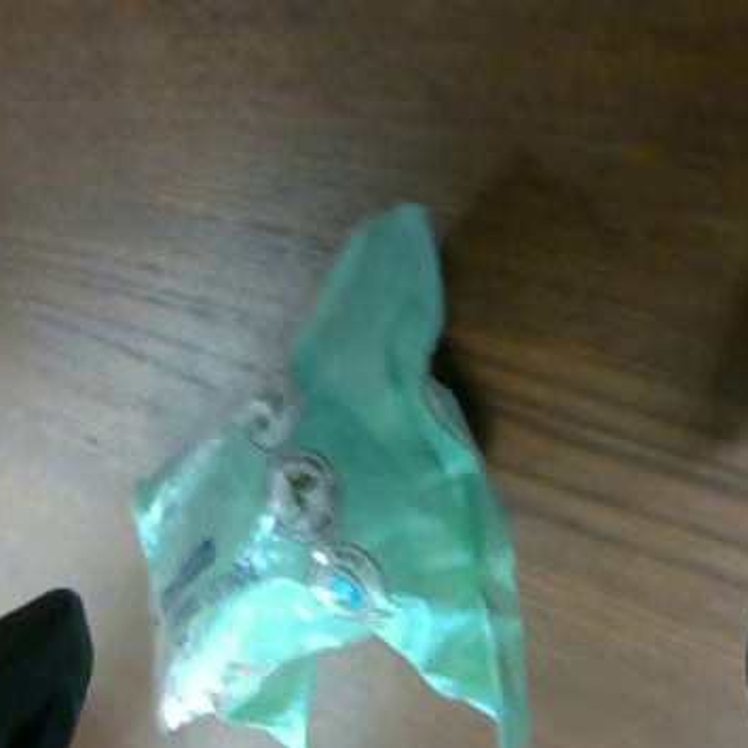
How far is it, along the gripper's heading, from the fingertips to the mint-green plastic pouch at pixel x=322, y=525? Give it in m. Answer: Approx. 0.010 metres.
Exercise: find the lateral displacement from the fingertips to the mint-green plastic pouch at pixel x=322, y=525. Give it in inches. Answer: About 0.5 inches left, I think.
